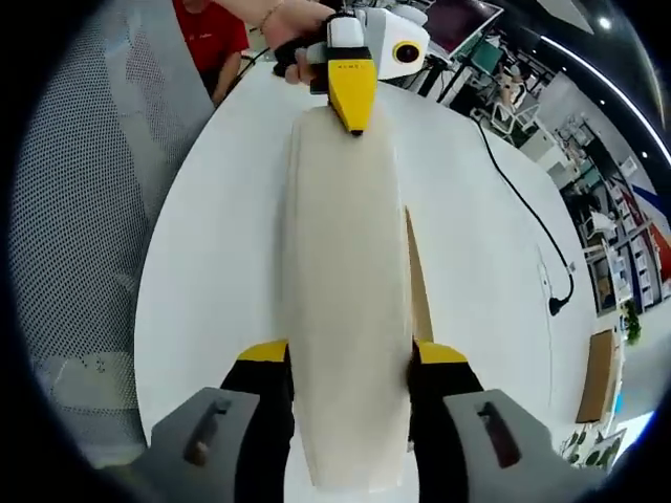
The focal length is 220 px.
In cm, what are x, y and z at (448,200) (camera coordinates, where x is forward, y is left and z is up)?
(28.7, -14.3, 6.4)

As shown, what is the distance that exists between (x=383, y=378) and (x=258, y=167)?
0.230 meters

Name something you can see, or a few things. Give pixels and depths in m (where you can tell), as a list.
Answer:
- black cable [524,204]
- tan strip [419,283]: 0.191 m
- table [210,262]: 0.166 m

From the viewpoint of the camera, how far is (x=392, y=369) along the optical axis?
85 millimetres

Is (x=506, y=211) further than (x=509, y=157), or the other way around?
(x=509, y=157)

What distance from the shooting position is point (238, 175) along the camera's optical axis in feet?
0.689

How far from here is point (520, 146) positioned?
2528 millimetres

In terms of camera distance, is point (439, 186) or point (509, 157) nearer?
point (439, 186)

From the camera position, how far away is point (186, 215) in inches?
6.88

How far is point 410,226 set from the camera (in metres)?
0.214

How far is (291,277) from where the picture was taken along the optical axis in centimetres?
9.2

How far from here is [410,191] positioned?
26.9cm

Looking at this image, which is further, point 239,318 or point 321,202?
point 239,318

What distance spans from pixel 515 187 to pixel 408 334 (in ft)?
1.729

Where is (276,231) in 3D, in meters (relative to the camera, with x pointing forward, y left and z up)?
(0.197, 0.064, 0.013)

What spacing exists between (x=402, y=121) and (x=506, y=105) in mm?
2195

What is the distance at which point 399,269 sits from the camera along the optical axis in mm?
93

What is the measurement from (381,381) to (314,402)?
31mm
